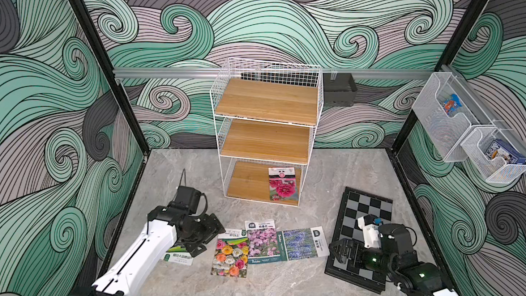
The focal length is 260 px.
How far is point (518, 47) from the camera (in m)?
0.695
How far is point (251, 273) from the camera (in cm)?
87.3
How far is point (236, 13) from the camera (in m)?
0.844
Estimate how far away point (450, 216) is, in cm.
92.7
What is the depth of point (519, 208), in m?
0.687
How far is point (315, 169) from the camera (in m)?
1.164
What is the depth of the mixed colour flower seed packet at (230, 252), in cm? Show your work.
Edges: (229, 277), (230, 228)
Real size ≈ 16.7 cm
Size in the image = √((230 - 229)² + (277 - 228)²) = 49 px
Depth = focal length × real size / size in the image = 260 × 16.7 / 49 = 88.6 cm
